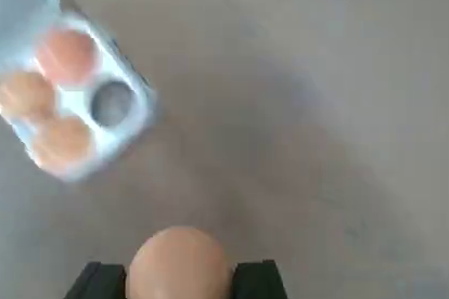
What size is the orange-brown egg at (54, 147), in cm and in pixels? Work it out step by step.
Actual size ~ 4.9 cm
Endpoints: (36, 161), (86, 126)
Size in pixels = sqrt((86 - 36)**2 + (161 - 126)**2) = 61 px
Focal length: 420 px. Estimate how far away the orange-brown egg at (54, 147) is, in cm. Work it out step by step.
Distance from the camera = focal length * actual size / size in pixels = 420 * 4.9 / 61 = 33.7 cm
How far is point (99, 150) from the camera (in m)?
0.33
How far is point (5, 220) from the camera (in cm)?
39.1
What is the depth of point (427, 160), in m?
0.31
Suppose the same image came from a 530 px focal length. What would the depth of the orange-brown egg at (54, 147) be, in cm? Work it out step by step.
Distance from the camera = focal length * actual size / size in pixels = 530 * 4.9 / 61 = 42.6 cm
